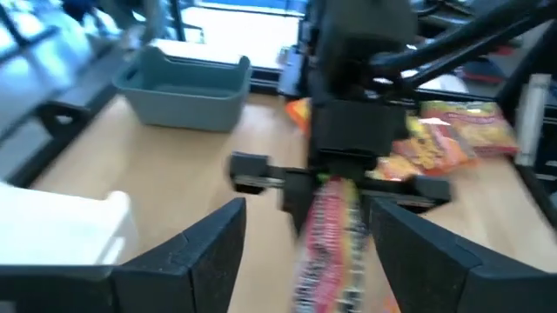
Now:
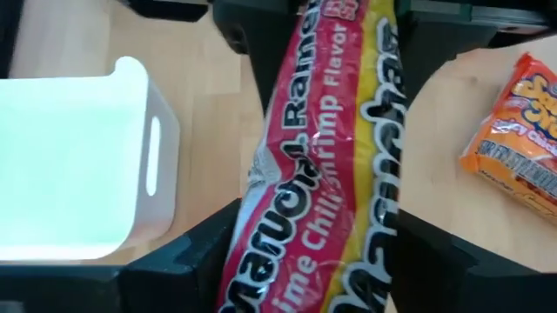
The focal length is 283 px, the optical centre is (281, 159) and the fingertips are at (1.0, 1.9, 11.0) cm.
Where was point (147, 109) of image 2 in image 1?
[117, 230]
